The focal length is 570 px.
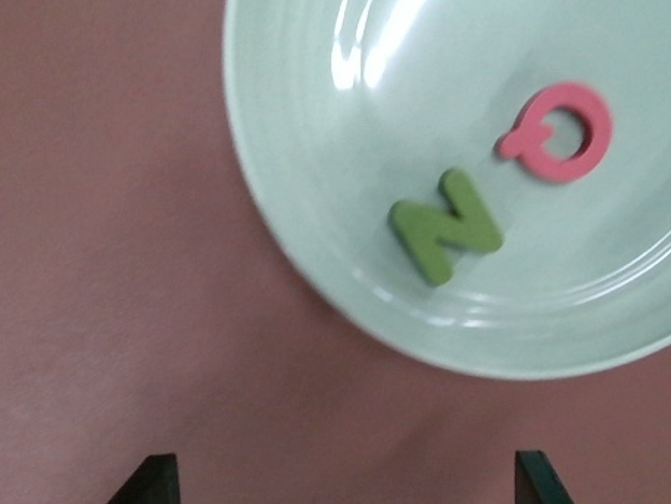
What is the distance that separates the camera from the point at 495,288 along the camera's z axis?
20.1cm

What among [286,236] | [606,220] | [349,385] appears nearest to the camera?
[286,236]

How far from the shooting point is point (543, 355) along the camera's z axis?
7.46 inches

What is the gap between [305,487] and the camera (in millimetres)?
228

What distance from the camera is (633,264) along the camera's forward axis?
19.7 cm

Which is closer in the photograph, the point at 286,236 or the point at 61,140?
the point at 286,236

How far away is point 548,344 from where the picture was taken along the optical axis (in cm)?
19.2

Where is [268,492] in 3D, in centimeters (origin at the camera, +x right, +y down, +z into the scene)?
(-2.6, 9.6, 22.9)

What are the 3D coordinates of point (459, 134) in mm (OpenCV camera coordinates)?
(43, -40, 192)

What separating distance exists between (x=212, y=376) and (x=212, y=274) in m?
0.040

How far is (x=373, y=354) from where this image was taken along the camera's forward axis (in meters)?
0.215

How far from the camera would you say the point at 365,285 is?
0.619 feet

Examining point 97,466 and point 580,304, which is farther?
point 97,466

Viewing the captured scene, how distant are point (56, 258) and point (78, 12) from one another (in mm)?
83

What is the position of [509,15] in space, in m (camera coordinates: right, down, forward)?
(0.058, -0.078, 0.184)

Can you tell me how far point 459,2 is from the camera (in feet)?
0.600

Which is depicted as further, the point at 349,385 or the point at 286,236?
the point at 349,385

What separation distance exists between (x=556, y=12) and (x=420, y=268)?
0.097 meters

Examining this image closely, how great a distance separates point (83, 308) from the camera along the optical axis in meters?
0.212

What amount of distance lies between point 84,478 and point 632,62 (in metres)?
0.254

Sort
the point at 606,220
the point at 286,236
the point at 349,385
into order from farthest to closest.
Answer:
1. the point at 349,385
2. the point at 606,220
3. the point at 286,236

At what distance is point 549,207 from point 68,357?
0.183 m

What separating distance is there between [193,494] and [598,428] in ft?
0.538
